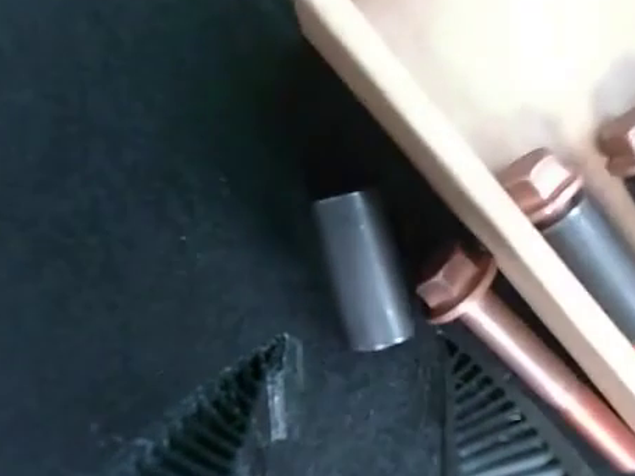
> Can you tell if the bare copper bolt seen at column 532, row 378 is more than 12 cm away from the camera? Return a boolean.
True
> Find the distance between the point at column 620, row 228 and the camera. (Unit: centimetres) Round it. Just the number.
15
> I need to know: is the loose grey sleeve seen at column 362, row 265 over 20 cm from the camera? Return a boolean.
False
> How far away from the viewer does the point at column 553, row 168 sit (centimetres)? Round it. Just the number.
13
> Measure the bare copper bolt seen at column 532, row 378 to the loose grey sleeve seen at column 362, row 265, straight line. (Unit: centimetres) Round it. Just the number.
5
